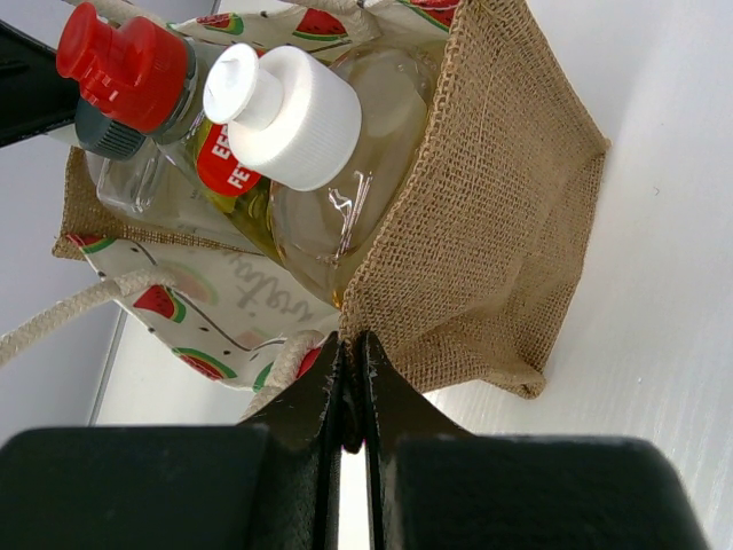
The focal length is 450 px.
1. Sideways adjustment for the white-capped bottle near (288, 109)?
left: 13 mm
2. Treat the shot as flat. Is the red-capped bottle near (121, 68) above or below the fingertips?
above
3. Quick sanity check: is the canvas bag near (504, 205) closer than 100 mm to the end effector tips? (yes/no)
yes
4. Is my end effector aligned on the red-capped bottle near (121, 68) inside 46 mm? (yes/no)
no
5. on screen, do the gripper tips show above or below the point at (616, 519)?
above
